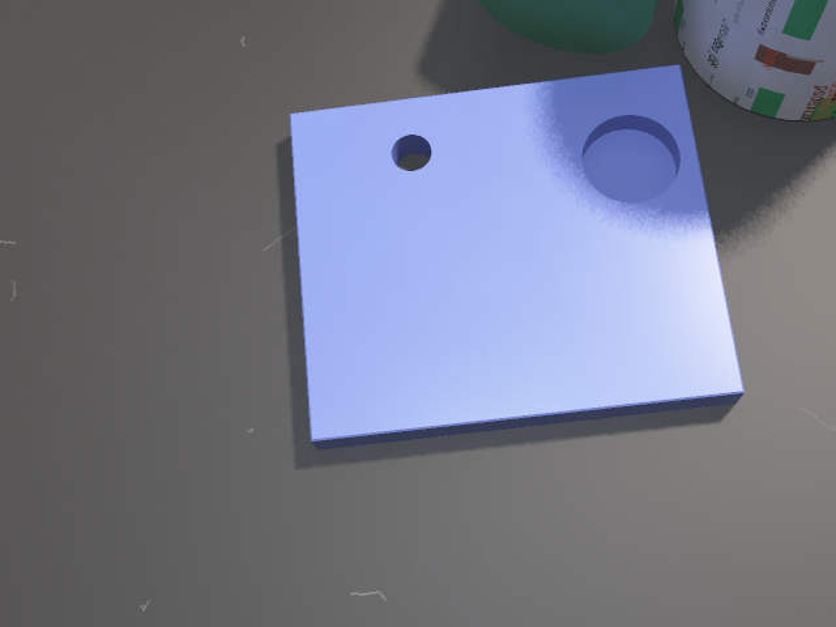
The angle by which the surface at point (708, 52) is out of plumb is 0 deg.
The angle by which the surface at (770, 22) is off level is 90 deg.
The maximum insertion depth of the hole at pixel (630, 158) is 1 cm.
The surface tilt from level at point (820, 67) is 90 deg.
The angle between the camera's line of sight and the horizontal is 71 deg.
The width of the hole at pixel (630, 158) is 3 cm.
